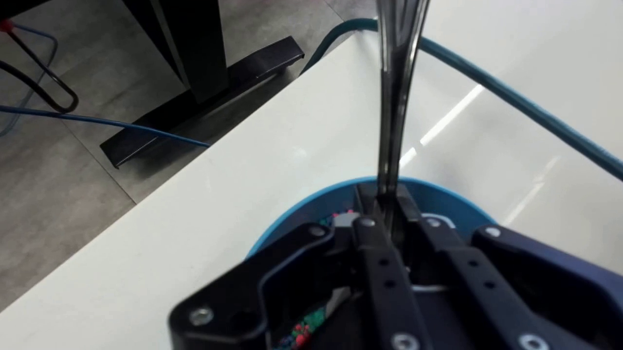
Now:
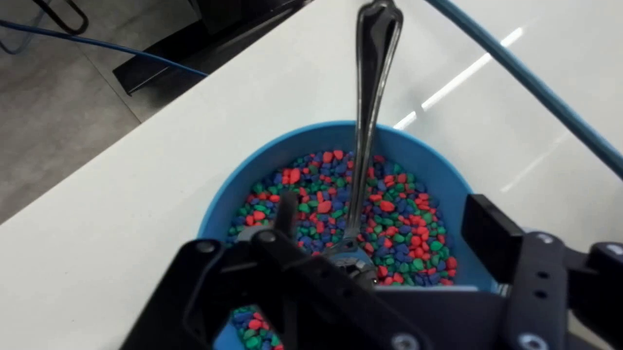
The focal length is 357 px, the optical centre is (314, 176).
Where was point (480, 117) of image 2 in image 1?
[483, 151]
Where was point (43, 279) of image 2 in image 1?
out of view
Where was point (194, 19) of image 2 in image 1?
[181, 90]
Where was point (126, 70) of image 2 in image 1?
[114, 143]
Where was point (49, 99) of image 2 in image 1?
[33, 179]
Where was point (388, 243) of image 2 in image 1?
hidden
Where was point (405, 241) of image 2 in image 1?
hidden
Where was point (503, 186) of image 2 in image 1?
[518, 219]
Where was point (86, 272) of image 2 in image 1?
out of view
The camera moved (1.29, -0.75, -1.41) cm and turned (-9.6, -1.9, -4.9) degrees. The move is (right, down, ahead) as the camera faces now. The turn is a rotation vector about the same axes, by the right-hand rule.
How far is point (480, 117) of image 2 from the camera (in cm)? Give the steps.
Same point in image 1: (483, 151)
Lens distortion: small
Corrected for the turn = (483, 151) rotated by (9.6, 1.9, 4.9) degrees = (506, 105)
Shift in x = 506 - 480 = 26 px
Pixels from centre = 506 - 314 = 192 px
Depth = (focal length × move right - pixels from centre × move ahead) / shift = (357 × 1.29 - 192 × (-1.41)) / 26 = (460.53 - (-270.72)) / 26 = 731.25 / 26 = 28.1 cm
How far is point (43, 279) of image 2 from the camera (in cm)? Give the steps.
Same point in image 1: out of view, so can't triangulate
Depth ≈ 23.8 cm
